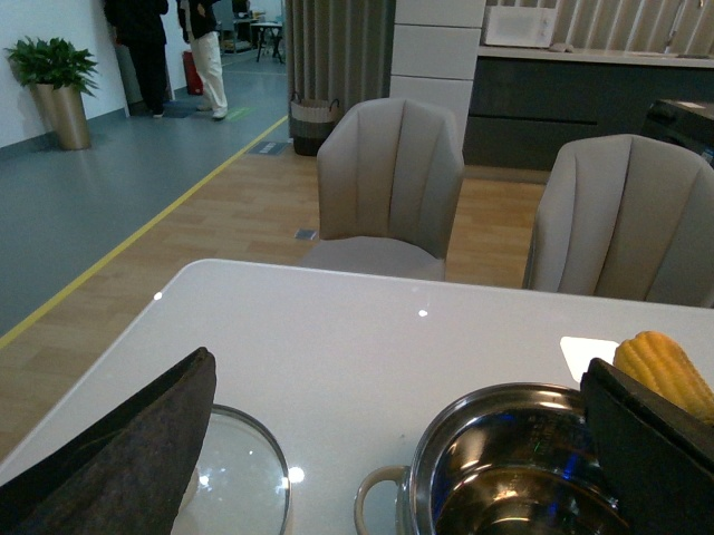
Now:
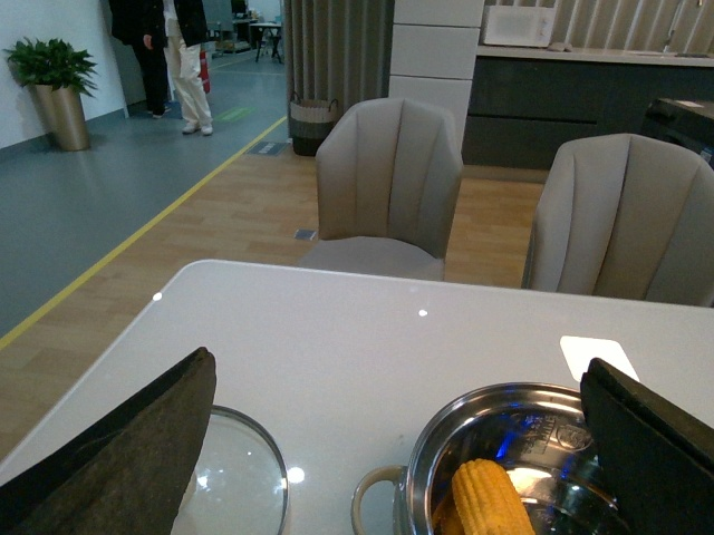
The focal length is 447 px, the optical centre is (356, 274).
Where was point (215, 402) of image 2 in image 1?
[216, 402]
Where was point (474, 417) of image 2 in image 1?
[477, 417]
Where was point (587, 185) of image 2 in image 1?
[588, 186]
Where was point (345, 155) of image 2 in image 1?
[346, 155]
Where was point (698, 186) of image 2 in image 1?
[700, 187]
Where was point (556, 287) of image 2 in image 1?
[557, 287]
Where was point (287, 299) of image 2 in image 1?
[288, 298]
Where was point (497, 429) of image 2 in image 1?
[499, 430]
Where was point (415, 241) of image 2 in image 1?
[416, 241]
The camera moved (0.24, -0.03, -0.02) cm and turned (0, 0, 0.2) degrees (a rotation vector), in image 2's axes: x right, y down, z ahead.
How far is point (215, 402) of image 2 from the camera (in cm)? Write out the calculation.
Same point in image 1: (216, 402)
Lens distortion: small
Without the rotation = (216, 402) rotated by (0, 0, -0.2) degrees = (216, 402)
Shift in x = 216 - 215 = 1 px, too small to triangulate
Depth by eye ≈ 54.5 cm
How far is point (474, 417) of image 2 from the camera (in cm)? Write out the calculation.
Same point in image 1: (477, 417)
Lens distortion: small
Without the rotation = (477, 417) rotated by (0, 0, -0.2) degrees = (477, 417)
Shift in x = 477 - 474 = 3 px, too small to triangulate
Depth by eye ≈ 36.0 cm
